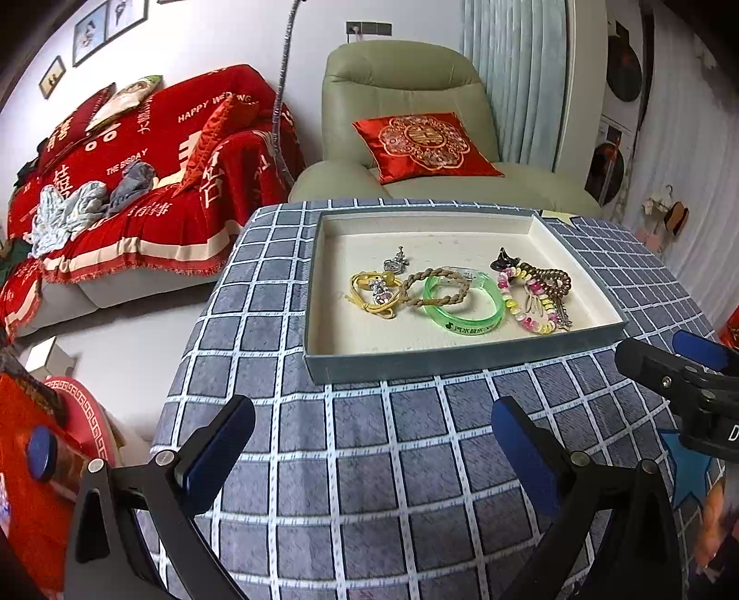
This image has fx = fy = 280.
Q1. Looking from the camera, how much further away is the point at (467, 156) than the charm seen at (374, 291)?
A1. About 55.5 cm

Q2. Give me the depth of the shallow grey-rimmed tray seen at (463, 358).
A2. About 18.8 cm

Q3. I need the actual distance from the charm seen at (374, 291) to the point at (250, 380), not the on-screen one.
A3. About 12.9 cm

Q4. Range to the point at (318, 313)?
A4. About 23.4 cm

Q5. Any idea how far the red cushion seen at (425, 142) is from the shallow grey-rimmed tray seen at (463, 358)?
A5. About 85.6 cm

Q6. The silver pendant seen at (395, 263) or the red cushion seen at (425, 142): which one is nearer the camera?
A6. The silver pendant

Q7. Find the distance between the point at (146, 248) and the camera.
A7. About 71.8 cm

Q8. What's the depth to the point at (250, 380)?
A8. About 20.0 cm

